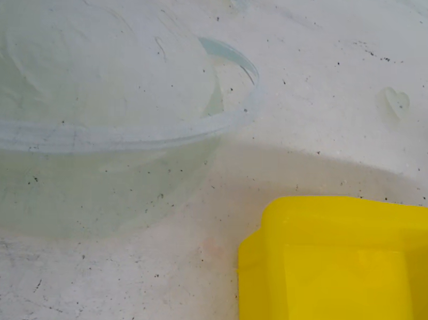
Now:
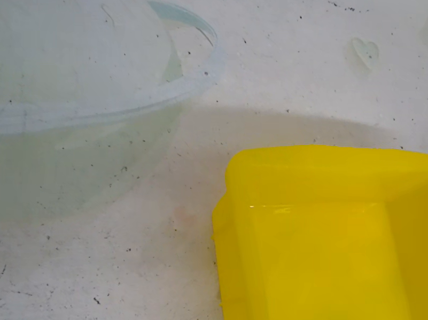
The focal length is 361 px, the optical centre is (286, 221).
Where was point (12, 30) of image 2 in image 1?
[72, 55]
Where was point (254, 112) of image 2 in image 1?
[286, 152]
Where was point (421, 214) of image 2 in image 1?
out of view
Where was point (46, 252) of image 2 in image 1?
[80, 271]
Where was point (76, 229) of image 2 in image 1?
[110, 250]
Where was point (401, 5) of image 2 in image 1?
out of view
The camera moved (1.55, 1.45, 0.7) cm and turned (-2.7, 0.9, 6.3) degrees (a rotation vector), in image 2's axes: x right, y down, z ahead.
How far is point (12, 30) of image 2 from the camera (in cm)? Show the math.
Match in image 1: (72, 55)
Lens distortion: small, but non-square pixels can throw off triangulation
Estimated depth ~ 23.4 cm
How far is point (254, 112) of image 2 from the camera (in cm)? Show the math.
Match in image 1: (286, 152)
Lens distortion: small, but non-square pixels can throw off triangulation
Estimated depth ~ 29.7 cm
